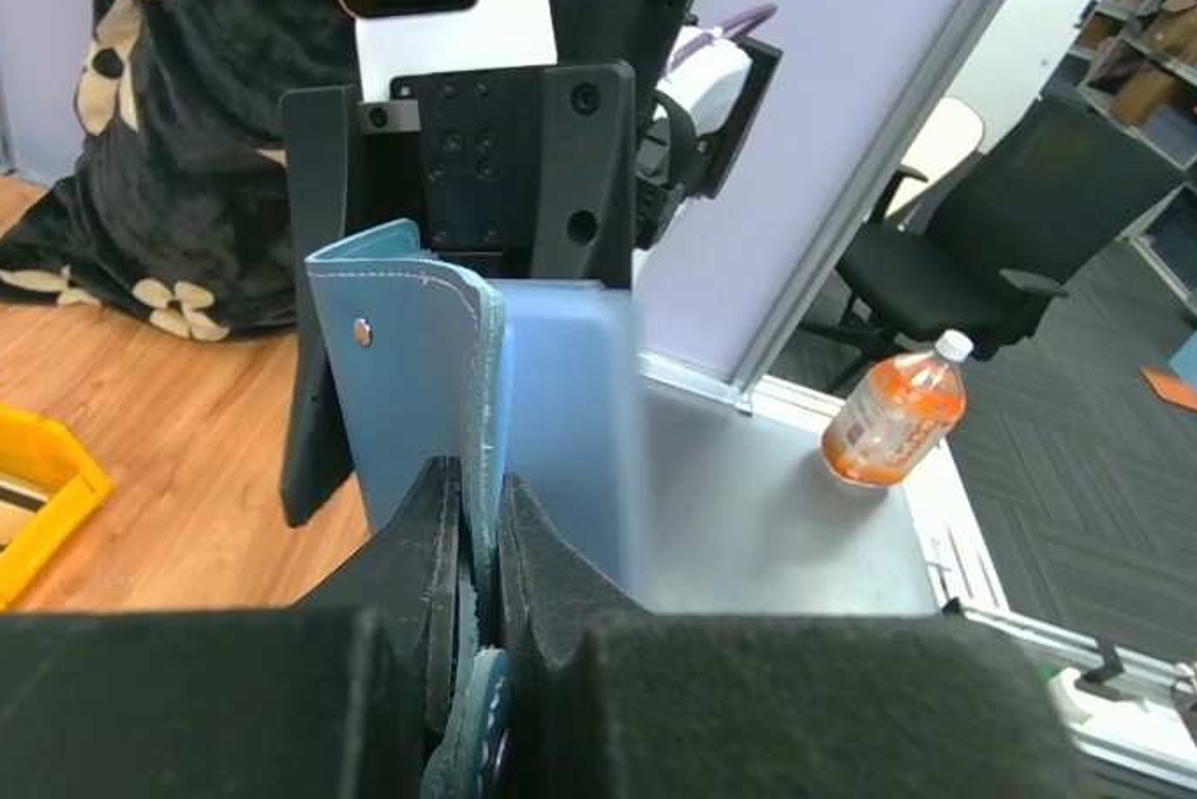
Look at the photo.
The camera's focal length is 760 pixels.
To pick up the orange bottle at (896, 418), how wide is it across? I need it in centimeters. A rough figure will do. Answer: 11 centimeters
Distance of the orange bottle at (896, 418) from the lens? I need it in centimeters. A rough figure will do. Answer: 83 centimeters
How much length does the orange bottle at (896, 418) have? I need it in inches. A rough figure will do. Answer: 8 inches
